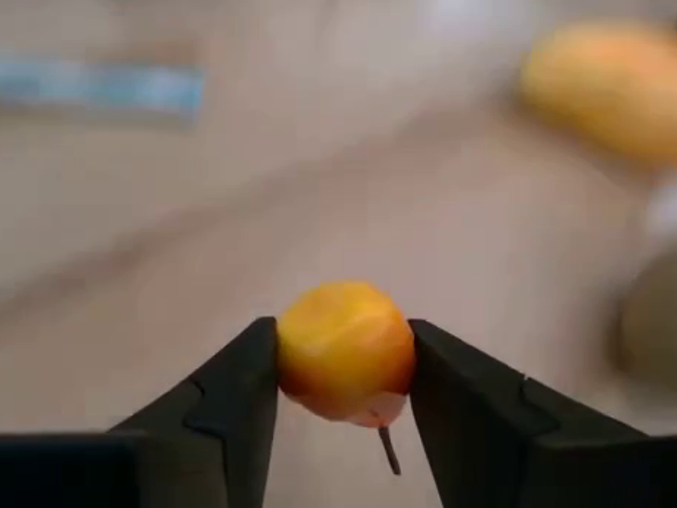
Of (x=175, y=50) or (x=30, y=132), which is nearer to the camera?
(x=30, y=132)

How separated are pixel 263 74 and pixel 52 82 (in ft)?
0.30

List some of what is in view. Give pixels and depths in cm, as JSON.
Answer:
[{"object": "small round orange fruit", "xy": [344, 353], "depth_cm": 8.8}]

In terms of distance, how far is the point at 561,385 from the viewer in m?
0.20

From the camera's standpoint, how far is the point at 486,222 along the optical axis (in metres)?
0.23

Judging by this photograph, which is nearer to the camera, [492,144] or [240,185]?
[240,185]

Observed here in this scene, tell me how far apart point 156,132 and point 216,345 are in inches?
3.63

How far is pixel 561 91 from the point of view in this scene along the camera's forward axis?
9.55 inches

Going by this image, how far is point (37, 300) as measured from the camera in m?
0.14

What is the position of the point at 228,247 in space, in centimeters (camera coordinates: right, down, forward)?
(-4.1, -0.2, 17.6)

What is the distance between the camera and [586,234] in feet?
0.80

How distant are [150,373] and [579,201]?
0.22m

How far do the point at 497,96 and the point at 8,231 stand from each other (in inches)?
9.75

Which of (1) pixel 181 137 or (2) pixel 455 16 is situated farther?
(2) pixel 455 16

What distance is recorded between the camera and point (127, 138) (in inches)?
7.20

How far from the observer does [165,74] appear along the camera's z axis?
0.20 m

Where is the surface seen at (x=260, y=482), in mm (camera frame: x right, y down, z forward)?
(-14, 41, 82)

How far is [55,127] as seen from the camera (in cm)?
17.5
